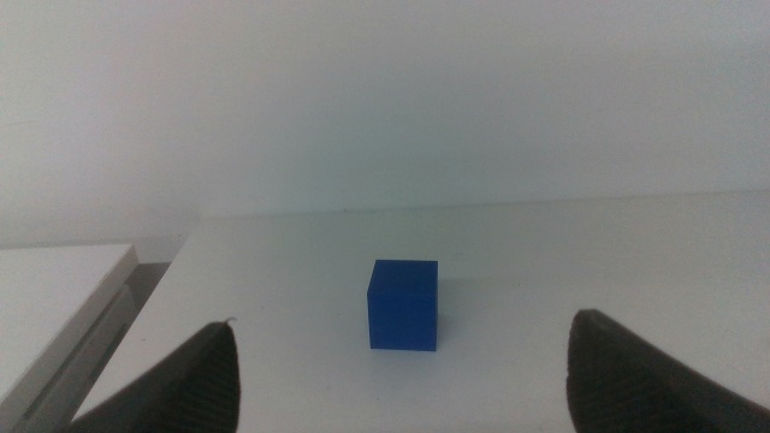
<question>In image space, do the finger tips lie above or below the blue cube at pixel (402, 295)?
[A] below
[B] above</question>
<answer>A</answer>
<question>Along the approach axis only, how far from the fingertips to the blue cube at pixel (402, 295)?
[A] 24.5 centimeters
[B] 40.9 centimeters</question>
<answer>A</answer>
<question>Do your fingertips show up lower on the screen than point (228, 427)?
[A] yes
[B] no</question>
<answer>B</answer>
